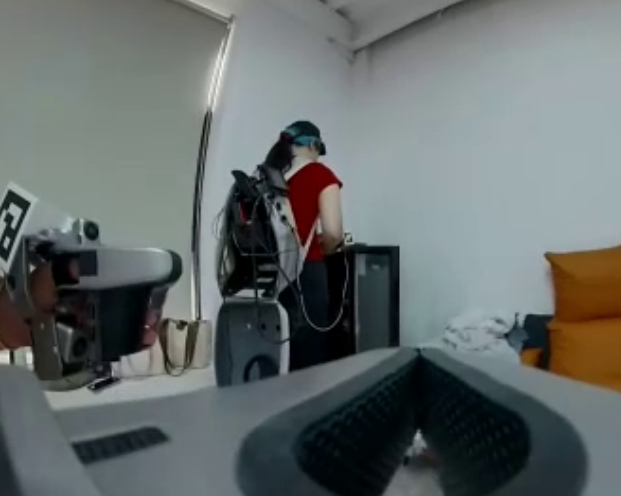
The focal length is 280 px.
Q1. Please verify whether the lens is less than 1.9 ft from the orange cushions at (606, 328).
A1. nope

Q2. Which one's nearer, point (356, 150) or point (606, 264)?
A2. point (606, 264)

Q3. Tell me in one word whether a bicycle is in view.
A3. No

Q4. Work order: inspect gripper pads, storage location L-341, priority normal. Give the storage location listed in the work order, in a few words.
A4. Storage location L-341

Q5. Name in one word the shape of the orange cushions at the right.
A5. Rectangular

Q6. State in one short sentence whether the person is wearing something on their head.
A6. Yes, the person is wearing a dark cap.

